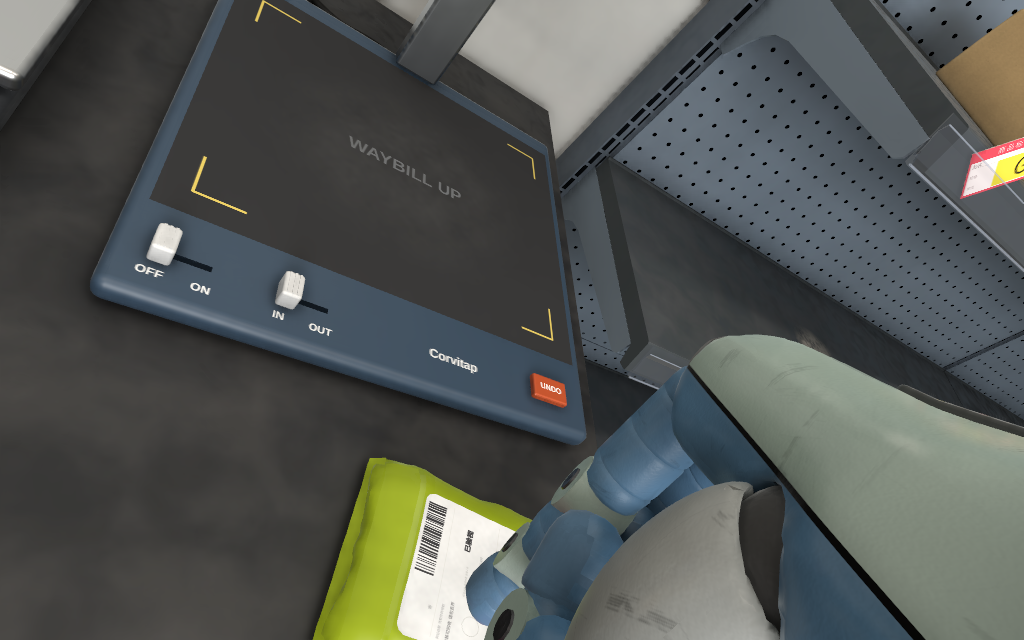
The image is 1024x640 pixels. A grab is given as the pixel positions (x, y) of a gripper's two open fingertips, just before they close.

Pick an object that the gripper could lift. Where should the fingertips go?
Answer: [[258, 283], [313, 304]]

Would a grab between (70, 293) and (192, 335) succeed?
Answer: No

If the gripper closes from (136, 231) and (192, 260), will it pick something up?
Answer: Yes

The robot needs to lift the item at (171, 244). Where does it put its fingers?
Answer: [[128, 234], [195, 261]]

